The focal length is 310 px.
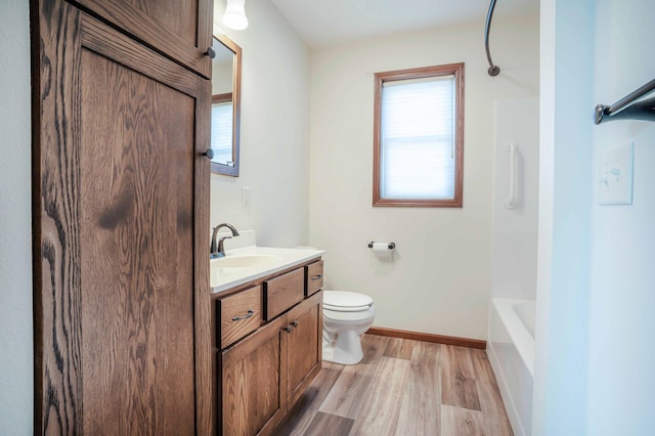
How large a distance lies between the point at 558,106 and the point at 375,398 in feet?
5.53

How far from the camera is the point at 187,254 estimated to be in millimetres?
889

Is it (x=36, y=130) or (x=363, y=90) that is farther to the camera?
(x=363, y=90)

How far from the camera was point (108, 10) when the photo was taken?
65 centimetres

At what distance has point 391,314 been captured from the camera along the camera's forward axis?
270cm

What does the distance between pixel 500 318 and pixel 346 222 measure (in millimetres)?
1380

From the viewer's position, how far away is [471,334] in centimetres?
249

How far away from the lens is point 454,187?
8.23ft

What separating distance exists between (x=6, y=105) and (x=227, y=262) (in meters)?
1.15

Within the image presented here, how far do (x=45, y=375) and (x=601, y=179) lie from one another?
131 centimetres

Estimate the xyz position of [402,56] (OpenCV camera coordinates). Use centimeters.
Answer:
(63, -136, 263)

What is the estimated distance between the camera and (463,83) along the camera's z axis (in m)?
2.47

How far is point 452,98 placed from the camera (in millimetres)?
2539

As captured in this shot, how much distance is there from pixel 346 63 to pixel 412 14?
662mm

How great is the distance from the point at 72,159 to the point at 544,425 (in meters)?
1.44

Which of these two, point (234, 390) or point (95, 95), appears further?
point (234, 390)

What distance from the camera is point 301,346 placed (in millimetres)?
1604

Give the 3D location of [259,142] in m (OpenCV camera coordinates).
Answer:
(-0.47, -0.52, 2.14)

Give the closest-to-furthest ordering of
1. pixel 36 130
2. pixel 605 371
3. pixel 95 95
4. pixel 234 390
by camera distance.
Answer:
pixel 36 130, pixel 95 95, pixel 605 371, pixel 234 390

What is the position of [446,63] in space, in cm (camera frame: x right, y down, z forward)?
(96, -124, 252)

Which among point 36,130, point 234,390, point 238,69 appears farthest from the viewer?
point 238,69

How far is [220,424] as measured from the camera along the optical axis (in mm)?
1037
